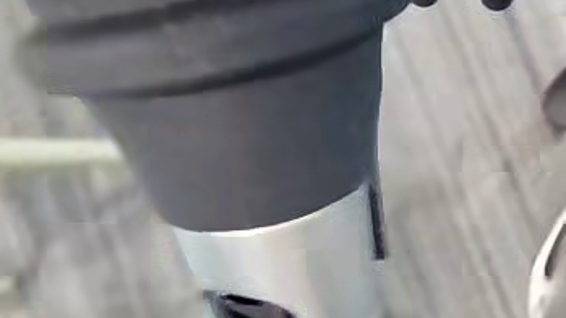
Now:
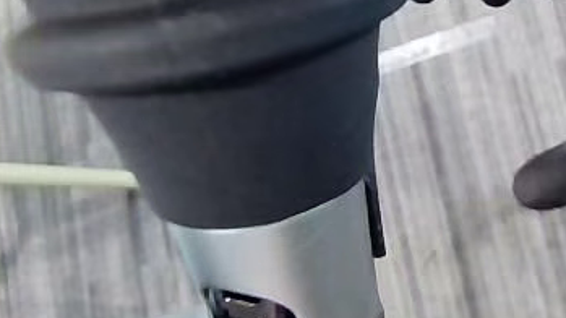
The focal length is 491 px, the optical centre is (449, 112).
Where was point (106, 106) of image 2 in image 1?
on the gripper
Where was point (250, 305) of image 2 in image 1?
on the gripper
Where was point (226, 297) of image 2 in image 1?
on the gripper
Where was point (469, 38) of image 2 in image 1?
out of view
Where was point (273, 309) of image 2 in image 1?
on the gripper
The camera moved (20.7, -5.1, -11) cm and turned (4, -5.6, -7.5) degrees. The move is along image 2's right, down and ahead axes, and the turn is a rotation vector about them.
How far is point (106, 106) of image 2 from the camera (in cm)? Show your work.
Same point in image 1: it moves with the camera, so can't triangulate
Depth by eye ≈ 5.2 cm
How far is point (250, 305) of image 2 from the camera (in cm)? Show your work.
Same point in image 1: it moves with the camera, so can't triangulate
Depth by eye ≈ 6.2 cm
